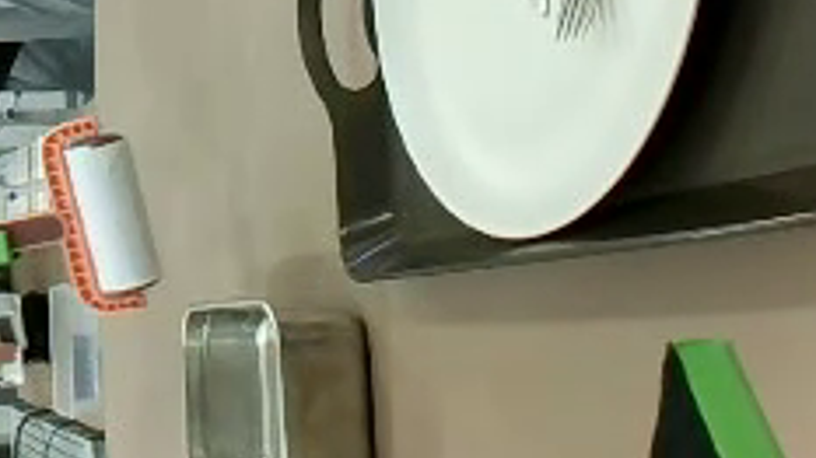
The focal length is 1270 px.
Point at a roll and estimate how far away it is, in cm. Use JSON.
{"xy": [99, 166], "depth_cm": 82.2}
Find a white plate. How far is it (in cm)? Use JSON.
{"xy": [520, 120], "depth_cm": 51.7}
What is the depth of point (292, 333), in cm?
65.0
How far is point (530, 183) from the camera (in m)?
0.50
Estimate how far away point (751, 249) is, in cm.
40.8
